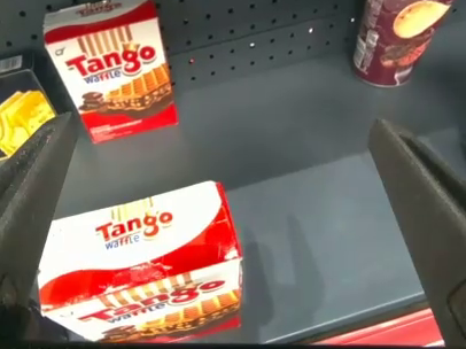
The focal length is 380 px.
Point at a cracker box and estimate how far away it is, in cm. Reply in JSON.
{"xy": [140, 276], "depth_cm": 17.6}
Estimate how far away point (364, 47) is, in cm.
41.0
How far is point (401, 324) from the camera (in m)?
0.282
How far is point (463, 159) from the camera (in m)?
0.361
